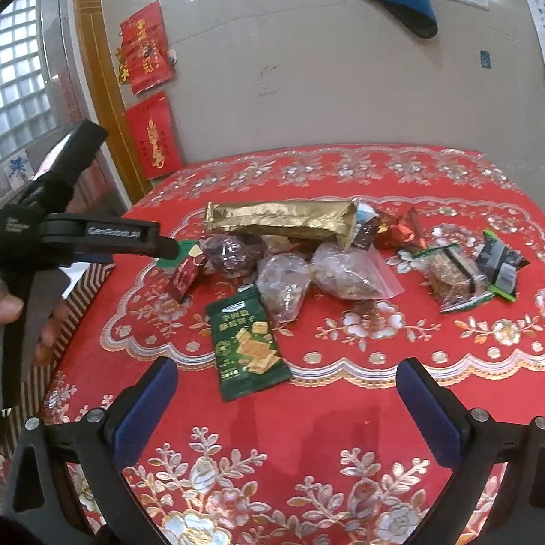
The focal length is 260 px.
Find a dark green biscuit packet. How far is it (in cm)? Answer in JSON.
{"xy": [246, 343], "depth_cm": 19.7}
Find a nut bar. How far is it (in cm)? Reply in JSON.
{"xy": [451, 270], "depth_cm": 19.6}
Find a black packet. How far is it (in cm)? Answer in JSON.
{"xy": [499, 262], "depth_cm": 18.6}
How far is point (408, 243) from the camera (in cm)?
24.4
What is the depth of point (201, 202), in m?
0.440
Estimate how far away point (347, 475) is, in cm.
12.4
